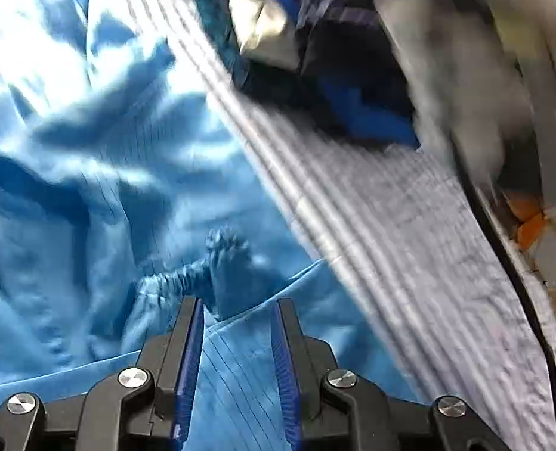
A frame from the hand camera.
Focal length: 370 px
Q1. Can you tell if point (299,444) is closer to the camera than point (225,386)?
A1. yes

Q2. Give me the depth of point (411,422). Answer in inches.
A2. About 2.8 in.

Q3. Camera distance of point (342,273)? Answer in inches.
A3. Looks like 10.6 in.

